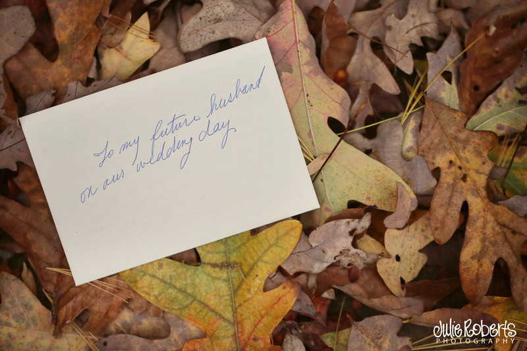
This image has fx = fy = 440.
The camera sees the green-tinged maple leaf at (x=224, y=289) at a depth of 243 millimetres.
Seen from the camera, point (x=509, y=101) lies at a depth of 253 millimetres.
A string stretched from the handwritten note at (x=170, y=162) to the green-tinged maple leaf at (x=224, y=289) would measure 78 millimetres.
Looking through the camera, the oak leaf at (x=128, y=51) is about 256 millimetres away.
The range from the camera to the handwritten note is 256 millimetres.
